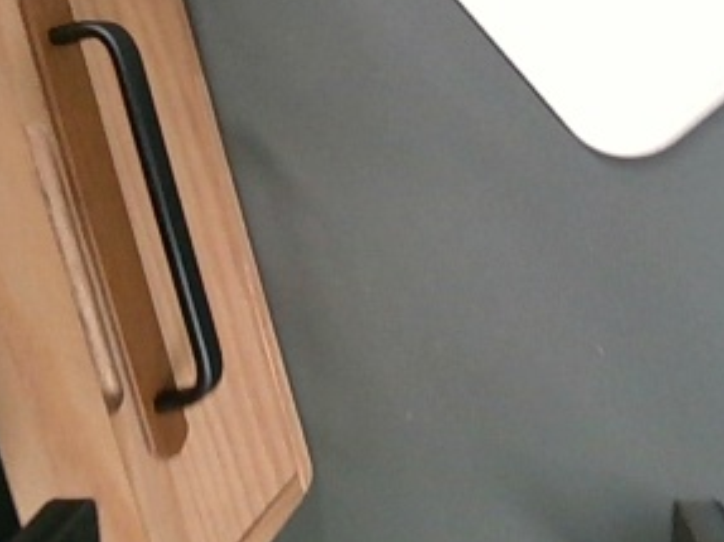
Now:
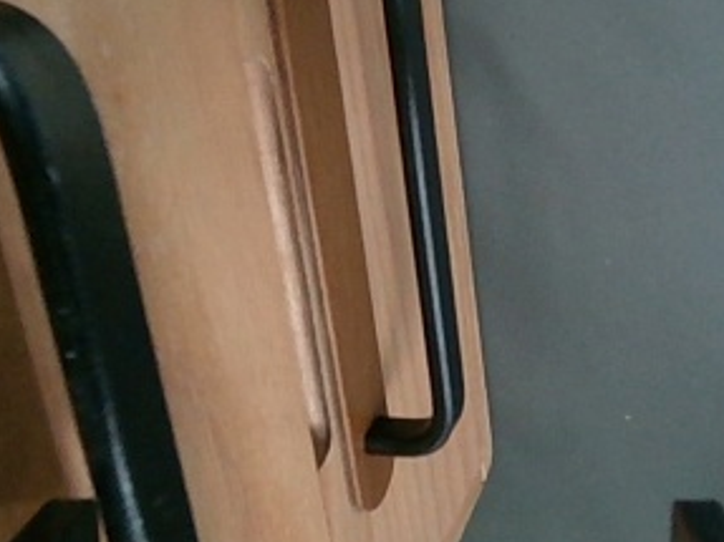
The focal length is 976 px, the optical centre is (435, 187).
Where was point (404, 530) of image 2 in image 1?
[209, 492]
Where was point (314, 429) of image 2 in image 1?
[107, 389]
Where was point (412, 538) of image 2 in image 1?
[219, 503]
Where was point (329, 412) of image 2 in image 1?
[120, 378]
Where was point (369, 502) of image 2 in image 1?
[164, 452]
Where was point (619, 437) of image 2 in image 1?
[406, 434]
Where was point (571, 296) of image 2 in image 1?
[347, 322]
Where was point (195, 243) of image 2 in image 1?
out of view
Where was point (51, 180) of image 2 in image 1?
out of view
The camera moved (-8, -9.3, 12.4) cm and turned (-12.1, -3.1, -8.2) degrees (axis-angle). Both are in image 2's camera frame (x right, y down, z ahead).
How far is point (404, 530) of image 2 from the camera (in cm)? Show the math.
Same point in image 1: (209, 492)
Lens distortion: small
With the camera's turn undone = (209, 492) rotated by (12.1, 3.1, 8.2) degrees = (247, 246)
Parallax in y = 246 − 530 = -284 px
Pixels from centre = 246 − 187 = 59 px
Depth = (focal length × move down − pixels from centre × move ahead) ÷ parallax = (976 × (-9.3) − 59 × 12.4) ÷ (-284) = (-9076.8 − 731.6) ÷ (-284) = -9808.4 ÷ (-284) = 34.5 cm
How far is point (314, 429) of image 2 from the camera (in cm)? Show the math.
Same point in image 1: (107, 389)
Lens distortion: small
With the camera's turn undone = (107, 389) rotated by (12.1, 3.1, 8.2) degrees = (159, 136)
Parallax in y = 136 − 429 = -293 px
Pixels from centre = 136 − 187 = -51 px
Depth = (focal length × move down − pixels from centre × move ahead) ÷ parallax = (976 × (-9.3) − (-51) × 12.4) ÷ (-293) = (-9076.8 − (-632.4)) ÷ (-293) = -8444.4 ÷ (-293) = 28.8 cm
